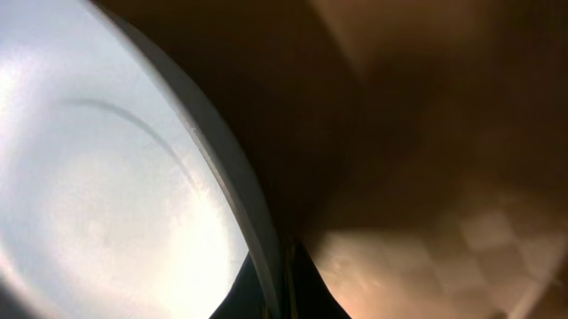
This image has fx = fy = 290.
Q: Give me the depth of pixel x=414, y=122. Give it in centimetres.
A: 9.0
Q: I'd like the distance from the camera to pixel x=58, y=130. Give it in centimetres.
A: 11.9
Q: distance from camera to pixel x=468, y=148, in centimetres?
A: 8.7
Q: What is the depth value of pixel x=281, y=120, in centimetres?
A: 10.1
